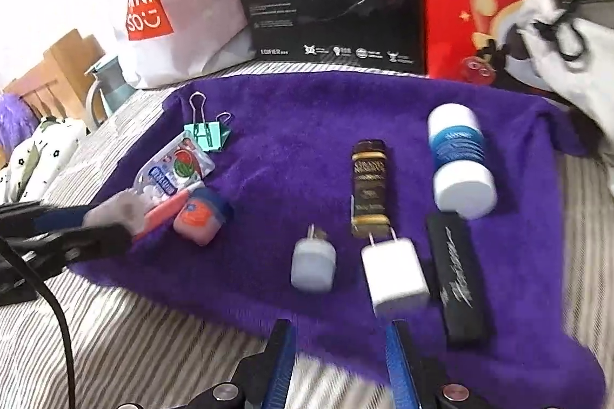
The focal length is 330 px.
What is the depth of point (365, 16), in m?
0.271
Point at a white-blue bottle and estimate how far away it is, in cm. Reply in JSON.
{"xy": [458, 160], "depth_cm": 17.8}
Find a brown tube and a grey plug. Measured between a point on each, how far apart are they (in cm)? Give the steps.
Brown tube: pixel (368, 187), depth: about 20.8 cm
Grey plug: pixel (314, 263), depth: about 17.4 cm
Gap across the image: about 5.6 cm
Depth gap = 20.8 - 17.4 = 3.4 cm
Distance = sqrt(gap across the image^2 + depth gap^2) = sqrt(5.6^2 + 3.4^2) = 6.6 cm
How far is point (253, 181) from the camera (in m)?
0.240
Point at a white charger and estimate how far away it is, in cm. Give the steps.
Position in the image: (394, 277)
Opposite edges: (367, 285), (422, 272)
Size in the image = sqrt((422 - 367)^2 + (285 - 272)^2) = 57 px
Real size: about 2.7 cm
Distance = focal length * real size / size in the image = 330 * 2.7 / 57 = 15.6 cm
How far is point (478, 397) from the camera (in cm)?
7.4
